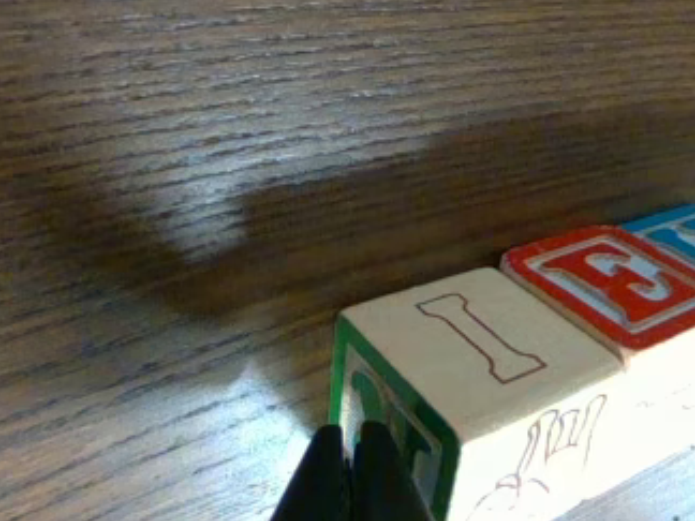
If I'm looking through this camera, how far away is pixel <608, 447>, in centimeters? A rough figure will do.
11 cm
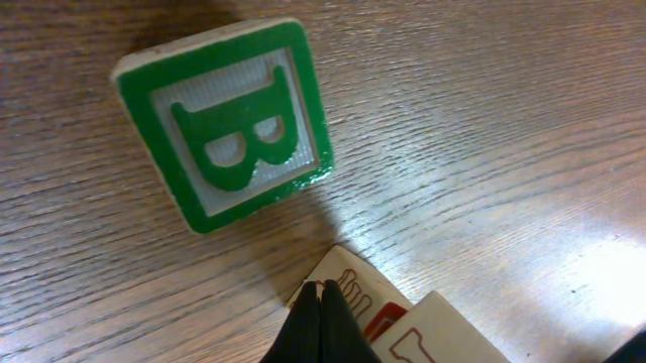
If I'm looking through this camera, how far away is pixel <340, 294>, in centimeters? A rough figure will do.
8 cm
